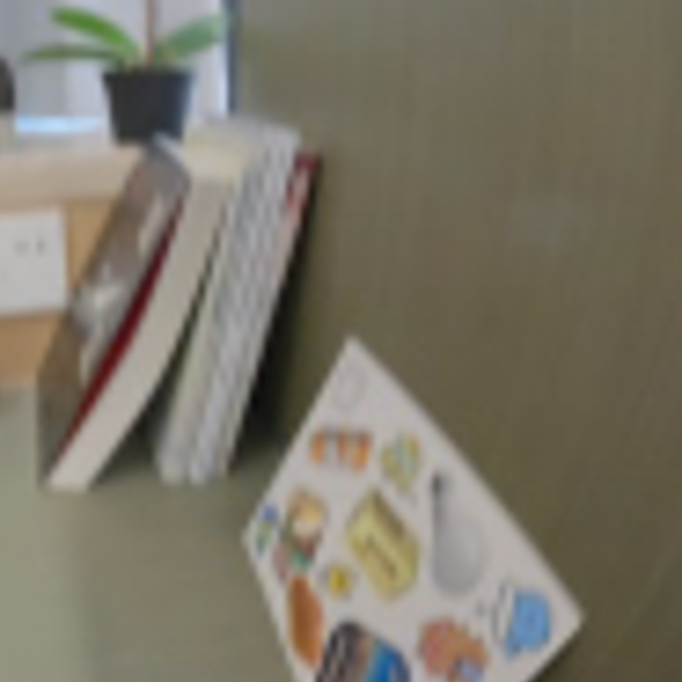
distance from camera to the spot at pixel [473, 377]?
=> Roughly 265 millimeters from the viewpoint.
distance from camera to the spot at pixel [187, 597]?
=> Roughly 343 millimeters from the viewpoint.
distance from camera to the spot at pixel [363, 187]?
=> Roughly 341 millimeters from the viewpoint.
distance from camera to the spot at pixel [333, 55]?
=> Roughly 347 millimeters from the viewpoint.
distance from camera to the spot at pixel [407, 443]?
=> Roughly 302 millimeters from the viewpoint.
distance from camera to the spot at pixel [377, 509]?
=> Roughly 304 millimeters from the viewpoint.
